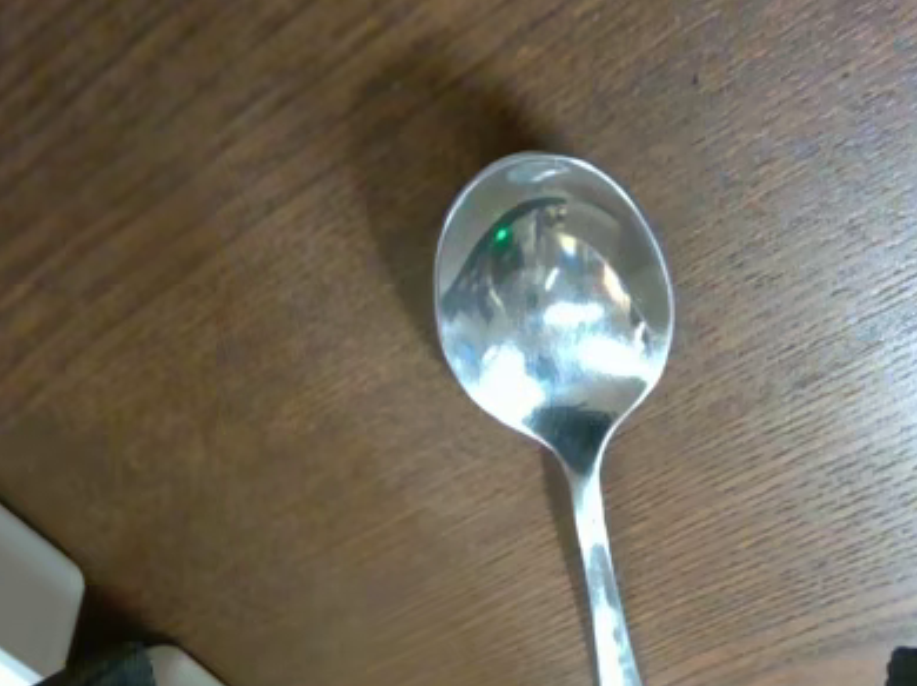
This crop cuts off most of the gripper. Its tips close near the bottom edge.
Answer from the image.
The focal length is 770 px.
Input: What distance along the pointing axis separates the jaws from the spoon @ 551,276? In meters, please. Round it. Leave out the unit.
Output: 0.05
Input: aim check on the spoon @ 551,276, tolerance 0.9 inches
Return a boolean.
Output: false
